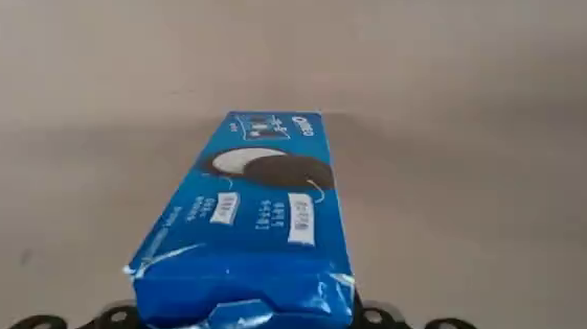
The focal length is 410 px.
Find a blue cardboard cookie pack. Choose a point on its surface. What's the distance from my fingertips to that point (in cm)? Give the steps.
Where the fingertips would meet: pixel (259, 277), depth ≈ 15.6 cm
Blue cardboard cookie pack: pixel (241, 271), depth ≈ 10.5 cm
Ahead = object depth - fingertip depth = 10.5 - 15.6 = -5.1 cm
Right of the fingertips ≈ -0.2 cm
Down from the fingertips ≈ -1.8 cm
Total distance = √(ahead² + right² + down²) = √((-5.1)² + (-0.2)² + (-1.8)²) = 5.4 cm
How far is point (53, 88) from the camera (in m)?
0.304
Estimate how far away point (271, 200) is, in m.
0.141
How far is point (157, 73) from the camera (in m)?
0.299
